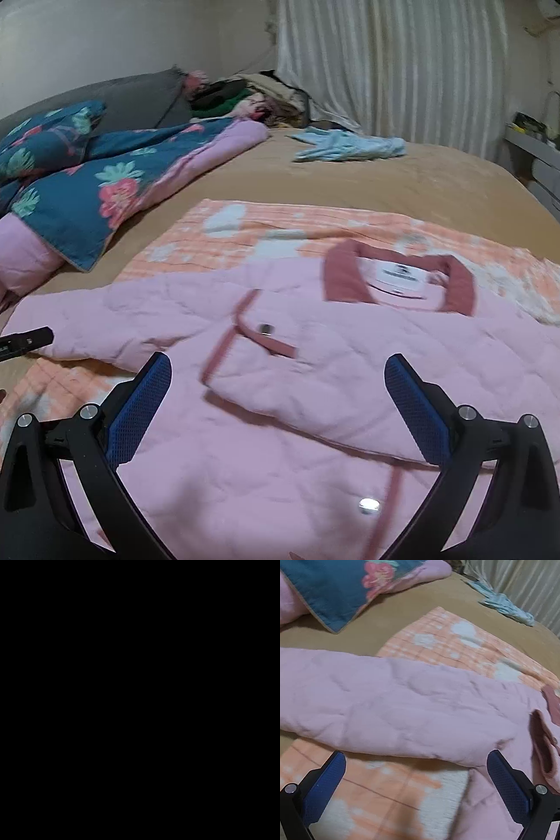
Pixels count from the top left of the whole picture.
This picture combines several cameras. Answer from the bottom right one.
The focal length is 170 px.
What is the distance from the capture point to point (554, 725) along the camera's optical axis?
0.255 m

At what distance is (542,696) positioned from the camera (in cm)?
36.8

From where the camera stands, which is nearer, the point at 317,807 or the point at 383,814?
the point at 317,807

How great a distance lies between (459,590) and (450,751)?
996mm

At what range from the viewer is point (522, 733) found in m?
0.267

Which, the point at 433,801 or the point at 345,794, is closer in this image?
the point at 345,794

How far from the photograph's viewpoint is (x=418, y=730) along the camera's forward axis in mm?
203

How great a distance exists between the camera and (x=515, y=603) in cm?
199.7

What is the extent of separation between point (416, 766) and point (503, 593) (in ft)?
8.836

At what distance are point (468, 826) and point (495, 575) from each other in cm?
272.0

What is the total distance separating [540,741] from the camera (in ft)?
0.816

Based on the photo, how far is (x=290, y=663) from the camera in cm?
22.0

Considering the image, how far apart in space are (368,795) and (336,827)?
0.186 feet

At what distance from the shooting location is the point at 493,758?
0.334ft

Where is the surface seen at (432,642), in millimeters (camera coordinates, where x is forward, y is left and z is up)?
(412, -31, 142)

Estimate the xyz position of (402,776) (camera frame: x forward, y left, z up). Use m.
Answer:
(0.202, 0.021, -0.095)

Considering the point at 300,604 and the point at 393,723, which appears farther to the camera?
the point at 300,604
